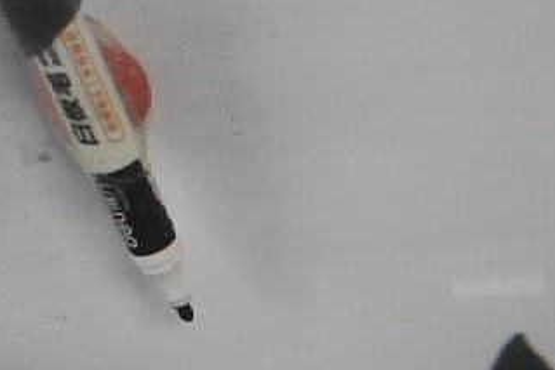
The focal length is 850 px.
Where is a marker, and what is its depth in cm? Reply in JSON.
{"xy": [94, 89], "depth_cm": 21.2}
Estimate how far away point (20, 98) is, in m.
0.238
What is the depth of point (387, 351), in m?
0.293
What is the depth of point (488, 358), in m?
0.298
